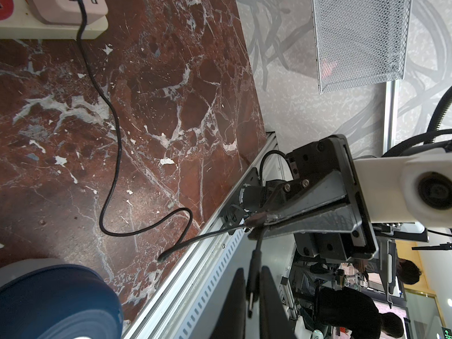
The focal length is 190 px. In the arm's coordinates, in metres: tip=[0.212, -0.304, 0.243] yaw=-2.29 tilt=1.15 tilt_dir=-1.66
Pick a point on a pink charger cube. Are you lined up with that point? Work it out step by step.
Pink charger cube: at (55, 12)
Where the gripper would land if lowered vertically: (62, 230)
Offset right in the picture ≈ -0.037 m
Offset up in the picture ≈ 0.179 m
Picture right, in the arm's axes = (cos(yaw), sin(yaw)) = (cos(-2.29), sin(-2.29)) = (-0.659, -0.752)
Picture up, in the arm's axes = (-sin(yaw), cos(yaw)) = (0.752, -0.659)
Move = offset right · picture right + offset up · picture up = -0.037 · (-0.659, -0.752) + 0.179 · (0.752, -0.659) = (0.159, -0.090) m
New position = tip + move = (0.212, -0.304) + (0.159, -0.090) = (0.371, -0.394) m
Distance to move = √(0.159² + (-0.090)²) = 0.183 m
Lined up (within 0.02 m)? 0.183 ≥ 0.02, so no
